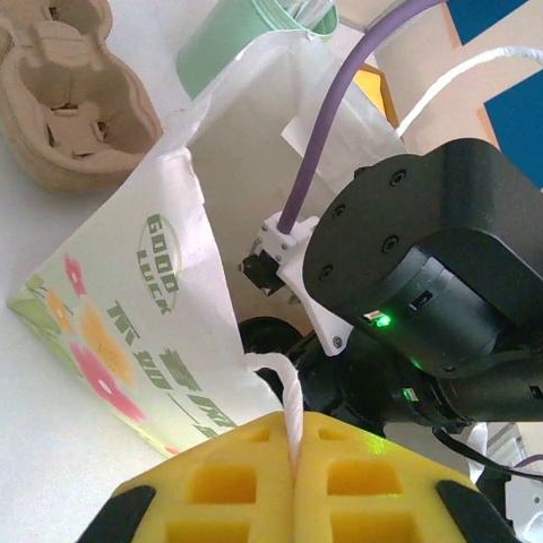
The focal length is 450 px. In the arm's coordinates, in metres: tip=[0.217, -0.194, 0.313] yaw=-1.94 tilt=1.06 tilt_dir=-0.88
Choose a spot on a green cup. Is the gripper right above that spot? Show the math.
Green cup: at (235, 22)
Where the gripper would land: (12, 460)
Error right in the image ≈ 0.086 m
Error up in the image ≈ 0.386 m
Image right, in the arm's axes = (cos(yaw), sin(yaw)) = (cos(-1.94), sin(-1.94)) = (-0.361, -0.933)
Image up, in the arm's axes = (-sin(yaw), cos(yaw)) = (0.933, -0.361)
Move = error right × image right + error up × image up = 0.086 × (-0.361, -0.933) + 0.386 × (0.933, -0.361) = (0.329, -0.220) m
Goal = tip + move = (0.217, -0.194) + (0.329, -0.220) = (0.546, -0.414) m
Length of the move = √(0.329² + (-0.220)²) = 0.396 m
Lined up (within 0.02 m)? 0.396 ≥ 0.02, so no
